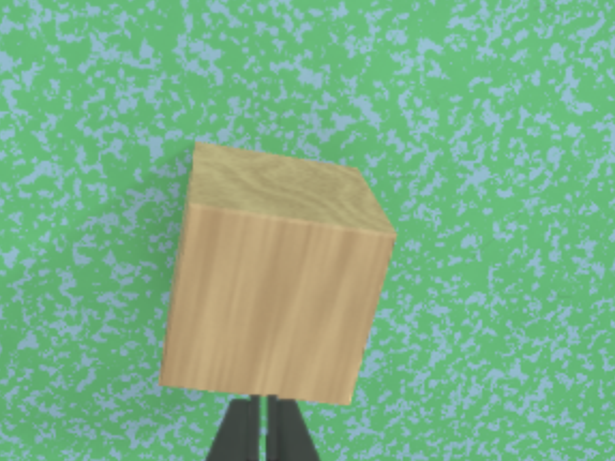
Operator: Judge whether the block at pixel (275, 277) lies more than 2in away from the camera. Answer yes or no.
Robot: yes
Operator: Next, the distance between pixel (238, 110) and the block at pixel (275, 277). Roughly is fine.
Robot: 2in
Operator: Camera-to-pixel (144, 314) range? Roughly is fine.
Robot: 8in
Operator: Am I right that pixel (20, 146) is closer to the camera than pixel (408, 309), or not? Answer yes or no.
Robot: yes
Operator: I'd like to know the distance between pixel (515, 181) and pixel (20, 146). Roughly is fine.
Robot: 5in
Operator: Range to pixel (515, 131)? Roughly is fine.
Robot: 7in
